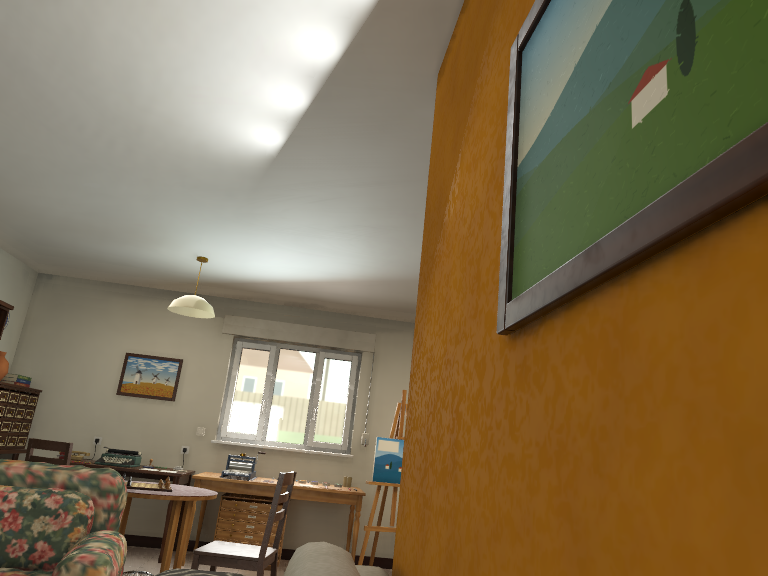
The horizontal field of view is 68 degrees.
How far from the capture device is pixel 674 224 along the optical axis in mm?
510

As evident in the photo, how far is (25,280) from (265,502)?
3.412 meters

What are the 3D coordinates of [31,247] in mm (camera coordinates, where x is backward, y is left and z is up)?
(-5260, 3284, 377)

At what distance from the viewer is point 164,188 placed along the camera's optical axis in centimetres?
365.4

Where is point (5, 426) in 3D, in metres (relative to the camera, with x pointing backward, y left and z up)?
(-5.196, 3.483, -1.274)

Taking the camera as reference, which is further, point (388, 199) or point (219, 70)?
point (388, 199)

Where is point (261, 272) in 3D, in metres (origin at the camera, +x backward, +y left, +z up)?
(-5.253, 1.140, 0.144)

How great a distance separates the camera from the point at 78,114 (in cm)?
288.2

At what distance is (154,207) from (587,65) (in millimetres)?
3738

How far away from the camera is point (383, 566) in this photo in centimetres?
582.3

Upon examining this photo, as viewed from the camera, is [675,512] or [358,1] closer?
[675,512]

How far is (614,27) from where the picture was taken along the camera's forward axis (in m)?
0.711

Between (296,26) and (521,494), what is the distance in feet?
6.187

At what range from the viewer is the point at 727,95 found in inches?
18.82

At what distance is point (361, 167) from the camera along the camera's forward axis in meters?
3.105

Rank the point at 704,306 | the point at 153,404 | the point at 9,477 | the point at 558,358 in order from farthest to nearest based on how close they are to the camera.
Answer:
1. the point at 153,404
2. the point at 9,477
3. the point at 558,358
4. the point at 704,306

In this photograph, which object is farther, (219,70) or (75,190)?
(75,190)

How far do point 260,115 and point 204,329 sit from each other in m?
3.996

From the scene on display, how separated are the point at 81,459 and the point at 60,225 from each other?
233.6cm

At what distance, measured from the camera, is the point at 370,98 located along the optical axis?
249.1 cm

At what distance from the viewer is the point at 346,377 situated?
26.411ft

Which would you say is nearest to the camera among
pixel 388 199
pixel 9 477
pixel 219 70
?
pixel 219 70

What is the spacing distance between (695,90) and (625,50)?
0.180 m
